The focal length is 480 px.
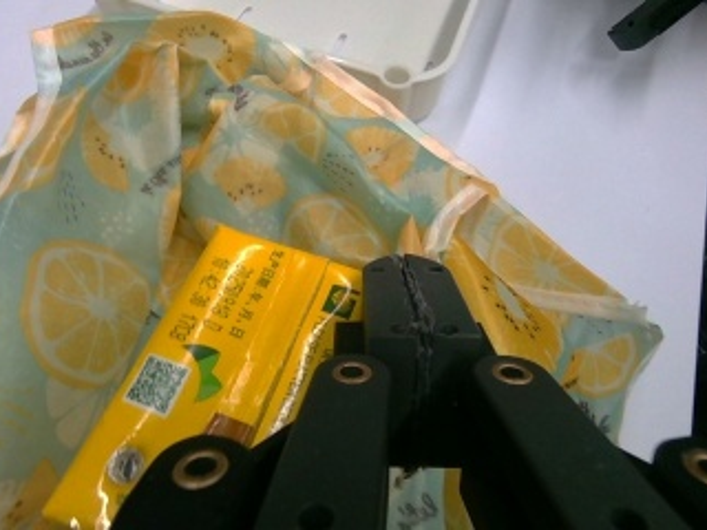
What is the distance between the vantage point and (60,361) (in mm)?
136

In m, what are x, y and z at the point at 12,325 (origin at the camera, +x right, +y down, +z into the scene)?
(-0.090, 0.016, 0.126)

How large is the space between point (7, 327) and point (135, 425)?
1.99 inches

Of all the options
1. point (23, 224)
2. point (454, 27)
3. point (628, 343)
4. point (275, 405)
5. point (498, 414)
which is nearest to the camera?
point (498, 414)

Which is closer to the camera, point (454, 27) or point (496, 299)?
point (496, 299)

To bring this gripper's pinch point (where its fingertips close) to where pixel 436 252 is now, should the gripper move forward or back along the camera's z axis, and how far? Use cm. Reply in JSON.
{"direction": "forward", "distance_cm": 3.3}

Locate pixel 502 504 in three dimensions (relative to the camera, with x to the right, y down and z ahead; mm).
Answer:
(21, 33, 65)

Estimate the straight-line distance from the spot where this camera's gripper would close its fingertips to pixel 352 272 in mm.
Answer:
13

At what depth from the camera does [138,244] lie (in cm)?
17.4

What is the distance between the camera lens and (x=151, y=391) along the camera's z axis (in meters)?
0.109

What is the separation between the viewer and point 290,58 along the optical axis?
21.3 cm

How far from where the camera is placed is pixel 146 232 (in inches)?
6.98

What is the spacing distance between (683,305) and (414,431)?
201 mm

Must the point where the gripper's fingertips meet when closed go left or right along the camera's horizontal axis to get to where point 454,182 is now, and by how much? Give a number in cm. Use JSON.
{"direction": "right", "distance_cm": 2.2}

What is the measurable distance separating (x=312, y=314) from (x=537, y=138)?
0.200 meters

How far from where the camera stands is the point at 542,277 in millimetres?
168

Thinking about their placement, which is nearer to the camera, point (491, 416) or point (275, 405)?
point (491, 416)

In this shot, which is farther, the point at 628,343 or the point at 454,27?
the point at 454,27

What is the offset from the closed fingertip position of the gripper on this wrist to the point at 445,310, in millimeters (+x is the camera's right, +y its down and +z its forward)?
(5, 2, -23)

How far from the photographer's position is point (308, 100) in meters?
0.212

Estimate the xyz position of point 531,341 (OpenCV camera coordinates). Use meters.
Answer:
(0.050, 0.021, 0.133)

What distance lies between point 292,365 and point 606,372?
0.115m

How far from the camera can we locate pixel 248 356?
116mm

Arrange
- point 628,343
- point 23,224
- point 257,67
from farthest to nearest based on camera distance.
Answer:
point 257,67 → point 628,343 → point 23,224

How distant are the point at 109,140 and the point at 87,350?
0.080 metres

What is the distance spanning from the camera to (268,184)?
0.613ft

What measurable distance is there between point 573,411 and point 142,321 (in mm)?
150
